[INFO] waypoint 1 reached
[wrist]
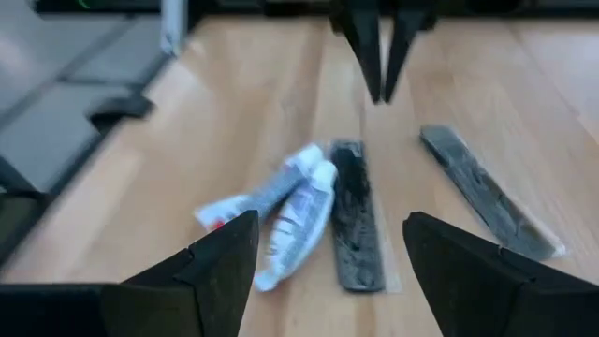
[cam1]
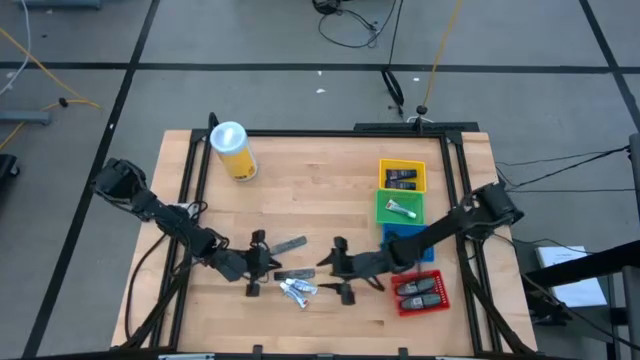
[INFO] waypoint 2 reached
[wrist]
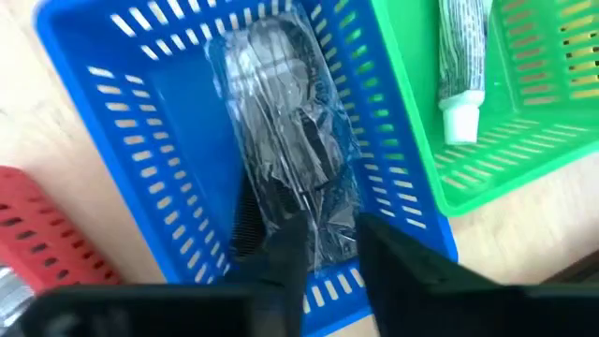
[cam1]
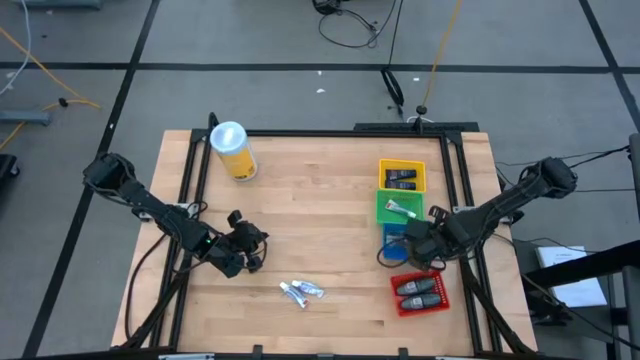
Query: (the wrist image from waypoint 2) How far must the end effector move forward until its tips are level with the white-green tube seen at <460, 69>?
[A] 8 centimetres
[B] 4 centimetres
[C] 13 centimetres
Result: [A] 8 centimetres
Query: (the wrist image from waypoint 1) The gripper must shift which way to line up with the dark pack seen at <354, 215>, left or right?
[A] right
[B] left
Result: [A] right
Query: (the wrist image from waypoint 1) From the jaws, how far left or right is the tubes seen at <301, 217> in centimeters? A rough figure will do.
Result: 1 centimetre to the left
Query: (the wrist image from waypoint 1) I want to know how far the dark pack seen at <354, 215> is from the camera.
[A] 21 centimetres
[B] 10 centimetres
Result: [A] 21 centimetres
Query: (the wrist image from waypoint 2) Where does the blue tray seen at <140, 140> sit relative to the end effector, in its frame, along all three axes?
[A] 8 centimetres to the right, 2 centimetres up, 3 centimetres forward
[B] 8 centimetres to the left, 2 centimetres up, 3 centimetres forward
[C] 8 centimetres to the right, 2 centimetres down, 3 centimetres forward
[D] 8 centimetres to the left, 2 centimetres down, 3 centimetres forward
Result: [B] 8 centimetres to the left, 2 centimetres up, 3 centimetres forward
